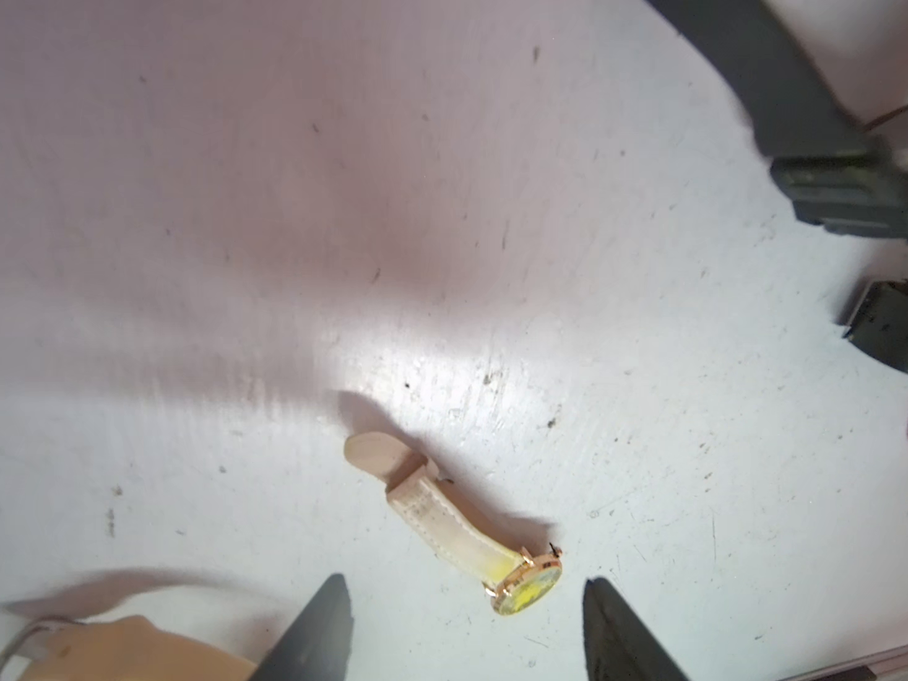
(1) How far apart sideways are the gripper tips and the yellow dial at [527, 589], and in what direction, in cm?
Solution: 2.5 to the right
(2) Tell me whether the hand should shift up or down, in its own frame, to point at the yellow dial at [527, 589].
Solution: down
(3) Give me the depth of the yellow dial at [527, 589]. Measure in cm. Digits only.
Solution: 16.4
